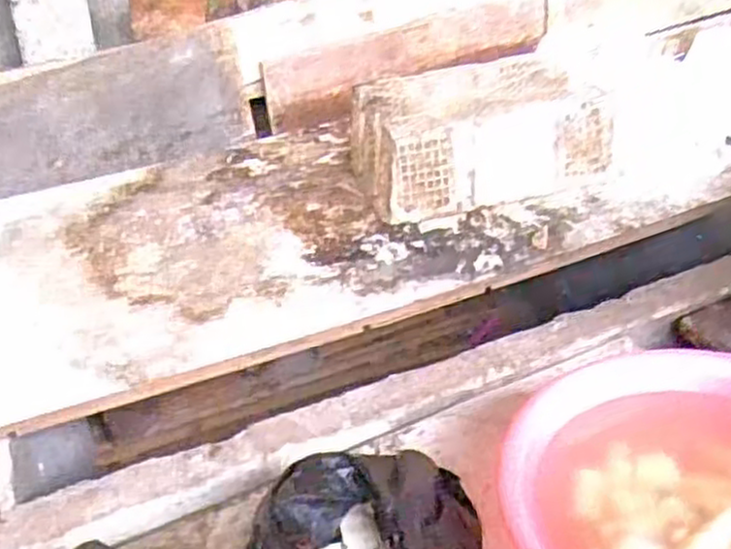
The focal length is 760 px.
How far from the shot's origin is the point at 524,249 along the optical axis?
49.28 inches

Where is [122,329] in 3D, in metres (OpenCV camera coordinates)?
(-0.361, 0.081, 1.132)

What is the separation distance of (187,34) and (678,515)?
130.2 cm

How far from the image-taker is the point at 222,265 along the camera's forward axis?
1.281 metres

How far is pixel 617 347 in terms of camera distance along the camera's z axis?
3.546 feet

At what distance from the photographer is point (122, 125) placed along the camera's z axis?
161.3 cm

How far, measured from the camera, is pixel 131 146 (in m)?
1.646

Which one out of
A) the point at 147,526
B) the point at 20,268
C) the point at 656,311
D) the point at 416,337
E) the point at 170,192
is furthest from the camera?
the point at 416,337

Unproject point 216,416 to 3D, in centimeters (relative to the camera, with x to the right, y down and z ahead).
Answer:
(-34.1, 32.5, 174.7)

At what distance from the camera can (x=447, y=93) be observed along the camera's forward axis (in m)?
1.564

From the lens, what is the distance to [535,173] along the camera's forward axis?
1.401 metres

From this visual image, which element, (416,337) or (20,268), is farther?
(416,337)

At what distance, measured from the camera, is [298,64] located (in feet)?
5.638

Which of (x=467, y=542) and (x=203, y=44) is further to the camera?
(x=203, y=44)

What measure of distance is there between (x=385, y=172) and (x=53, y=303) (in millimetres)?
596

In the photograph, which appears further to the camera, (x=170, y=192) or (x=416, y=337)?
(x=416, y=337)

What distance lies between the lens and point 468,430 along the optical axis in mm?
974

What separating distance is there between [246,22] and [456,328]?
0.928m

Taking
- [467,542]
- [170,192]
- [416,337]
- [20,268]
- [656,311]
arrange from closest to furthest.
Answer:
[467,542]
[656,311]
[20,268]
[170,192]
[416,337]

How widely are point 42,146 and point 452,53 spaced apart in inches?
39.92

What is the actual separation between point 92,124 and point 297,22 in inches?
19.15

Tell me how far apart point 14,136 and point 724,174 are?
53.95 inches

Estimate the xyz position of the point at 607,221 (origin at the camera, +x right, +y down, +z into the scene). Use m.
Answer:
(0.414, -0.090, 1.304)
